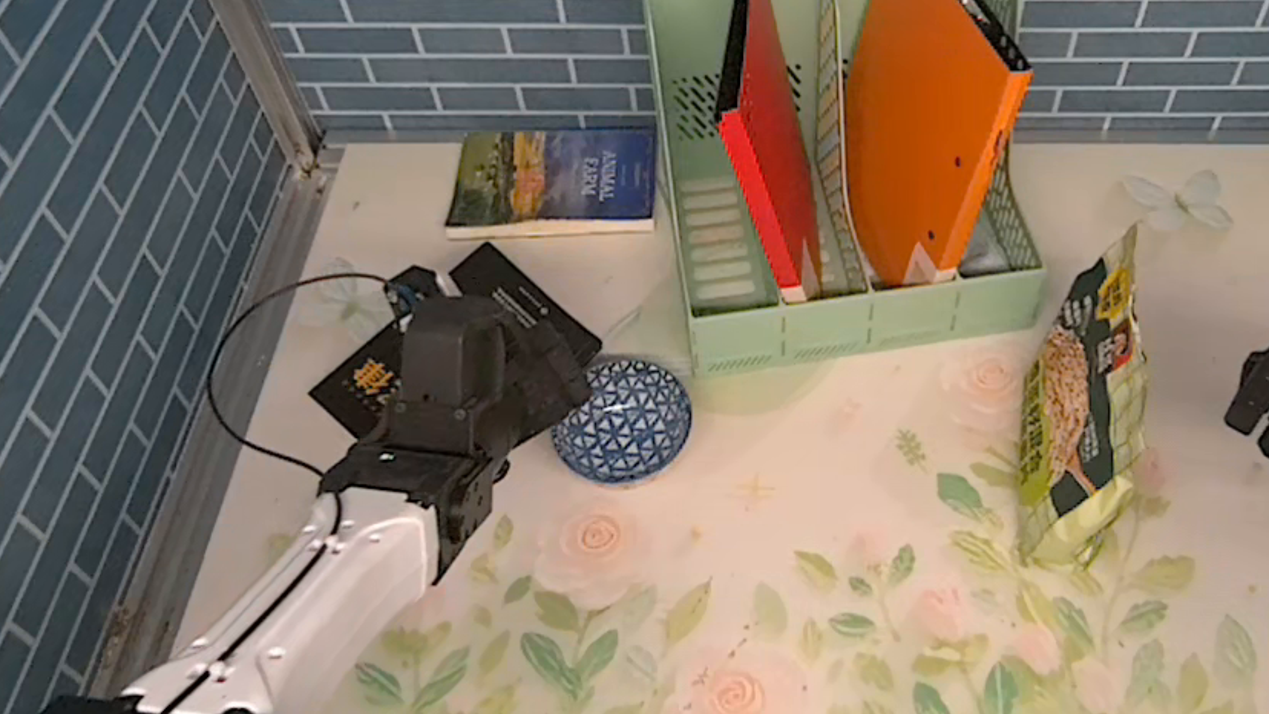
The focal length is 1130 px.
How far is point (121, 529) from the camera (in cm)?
94.1
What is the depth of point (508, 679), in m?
0.86
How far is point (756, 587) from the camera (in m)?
0.91
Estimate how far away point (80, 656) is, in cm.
89.0
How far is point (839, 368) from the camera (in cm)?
104.5
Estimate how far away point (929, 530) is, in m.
0.95
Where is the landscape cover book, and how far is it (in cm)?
(508, 183), 118.0 cm
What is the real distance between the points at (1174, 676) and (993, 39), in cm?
51.1
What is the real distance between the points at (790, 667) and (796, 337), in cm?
27.8
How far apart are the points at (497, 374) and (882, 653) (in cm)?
38.7
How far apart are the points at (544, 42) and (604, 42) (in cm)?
6.3
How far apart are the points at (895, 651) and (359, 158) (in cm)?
77.1
